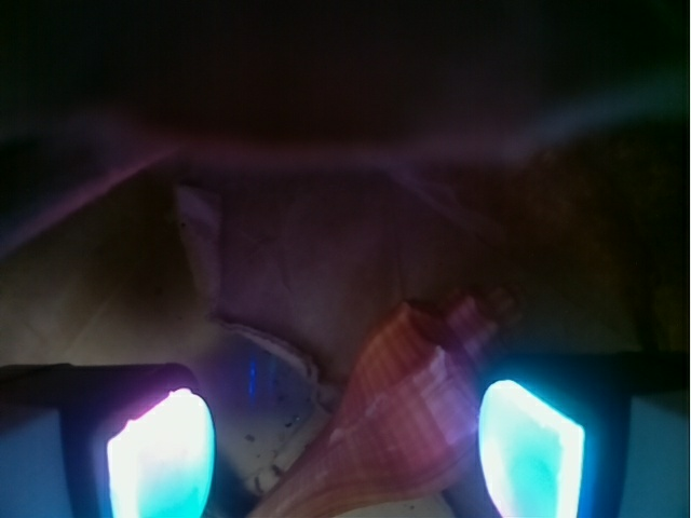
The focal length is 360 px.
1. Less than 5 centimetres between the lens and pixel <229, 153>? Write 1 for yes and 0 for no.
0
2. What depth does the camera see pixel <513, 205> at, in cm? No need to be exact. Number only.
9
3. What depth does the camera see pixel <163, 247> at, in cm? No need to be exact. Number only.
9
4. Find the depth of pixel <187, 267>. [cm] No need to be exact. Number only.
9
5. Looking at this photo, what's the depth of pixel <476, 190>, in cm? No need to be exact. Number only.
9
6. How far back from the lens is pixel <459, 76>, in cm? No need to be exact. Number only.
8
7. Looking at this photo, what's the depth of pixel <421, 106>, in cm? No need to be exact. Number only.
9
